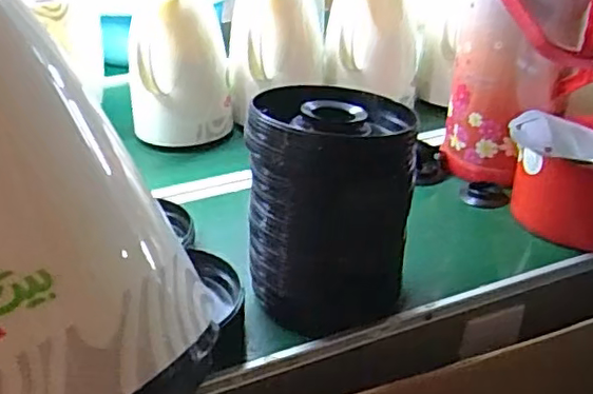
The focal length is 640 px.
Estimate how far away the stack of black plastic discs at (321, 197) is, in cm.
63.8
